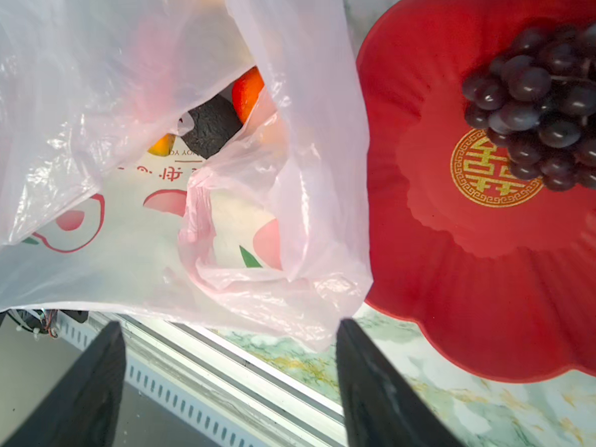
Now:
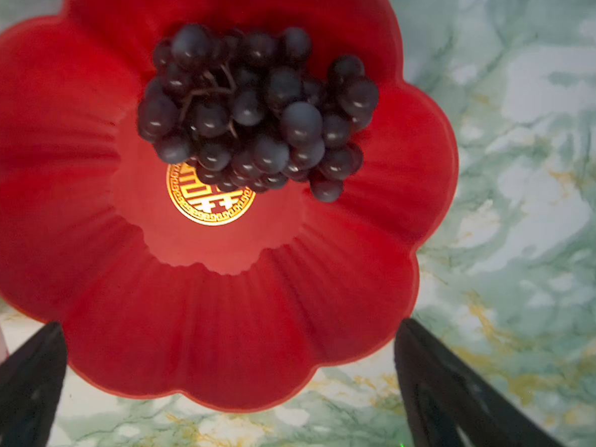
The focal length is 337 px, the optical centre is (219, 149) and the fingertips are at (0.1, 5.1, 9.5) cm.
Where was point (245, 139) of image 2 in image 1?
out of view
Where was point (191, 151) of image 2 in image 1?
[540, 123]
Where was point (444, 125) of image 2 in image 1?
out of view
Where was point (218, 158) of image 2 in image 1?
[566, 137]
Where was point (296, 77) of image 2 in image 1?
out of view
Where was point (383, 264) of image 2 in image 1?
out of view
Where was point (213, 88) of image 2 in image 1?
[581, 78]
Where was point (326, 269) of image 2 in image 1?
out of view
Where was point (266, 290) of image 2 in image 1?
[513, 282]
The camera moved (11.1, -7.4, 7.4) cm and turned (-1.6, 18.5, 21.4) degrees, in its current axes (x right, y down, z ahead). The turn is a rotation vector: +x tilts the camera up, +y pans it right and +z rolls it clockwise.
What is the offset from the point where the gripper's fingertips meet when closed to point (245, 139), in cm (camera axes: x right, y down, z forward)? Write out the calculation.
Same point in image 1: out of view, so can't triangulate
Estimated depth ≈ 16.0 cm
Right of the camera = (x - centre x) · depth / focal length = (245 - 219) · 16.0 / 337 = 1.2 cm
Down from the camera = (y - centre y) · depth / focal length = (139 - 149) · 16.0 / 337 = -0.5 cm
Offset = (right, down, depth) - fingertips = (1.2, -0.5, 16.0) - (0.1, 5.1, 9.5) = (1.1, -5.6, 6.5) cm
Between the fingers? no
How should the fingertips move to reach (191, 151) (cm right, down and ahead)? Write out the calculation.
Same point in image 1: (540, 123)
Lens distortion: small
Corrected for the turn = (540, 123) rotated by (1.6, -18.5, -21.4) degrees = (355, 44)
Disparity in x = 355 - 191 = 164 px
Pixels from centre = 355 - 219 = 136 px
Depth = (focal length · move right - pixels from centre · move ahead) / disparity = (337 · 11.1 - 136 · 7.4) / 164 = (3740.7 - 1006.4) / 164 = 2734.3 / 164 = 16.7 cm
Right of the camera = (x - centre x) · depth / focal length = (191 - 219) · 16.7 / 337 = -1.4 cm
Down from the camera = (y - centre y) · depth / focal length = (151 - 149) · 16.7 / 337 = 0.1 cm
Offset = (right, down, depth) - fingertips = (-1.4, 0.1, 16.7) - (0.1, 5.1, 9.5) = (-1.5, -5.0, 7.2) cm
Between the fingers? no
